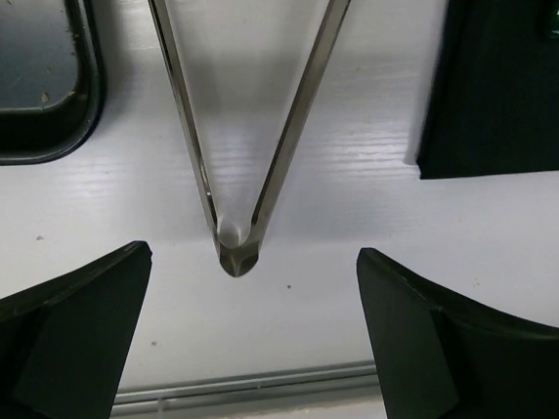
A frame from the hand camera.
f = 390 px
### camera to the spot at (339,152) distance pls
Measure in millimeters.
I'd estimate 203mm.

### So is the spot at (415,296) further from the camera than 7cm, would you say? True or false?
true

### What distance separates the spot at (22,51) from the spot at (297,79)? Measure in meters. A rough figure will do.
Approximately 0.12m.

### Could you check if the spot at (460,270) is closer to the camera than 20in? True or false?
true

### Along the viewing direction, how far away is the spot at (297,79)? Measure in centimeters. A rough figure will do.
That's 18cm.

